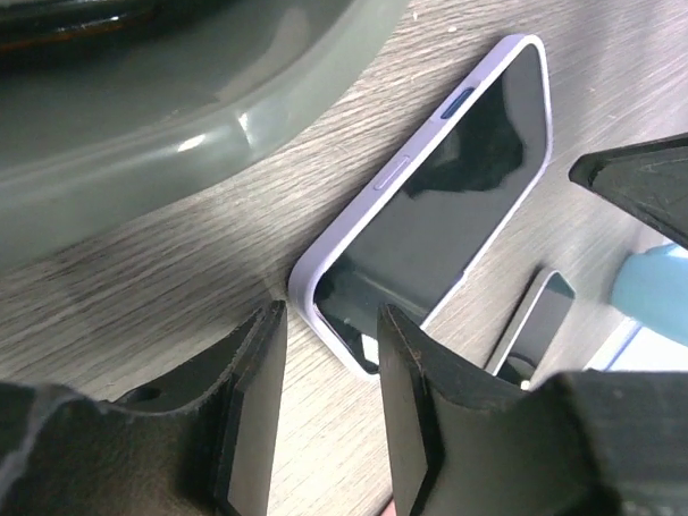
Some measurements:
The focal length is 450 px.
The lavender case at (411, 169) appears at a camera distance of 6.2 in.
Along the camera's viewing axis, pixel (509, 75) is 7.0 in out.
Depth comparison of pixel (116, 360) and the phone at (452, 208): the farther is the phone at (452, 208).
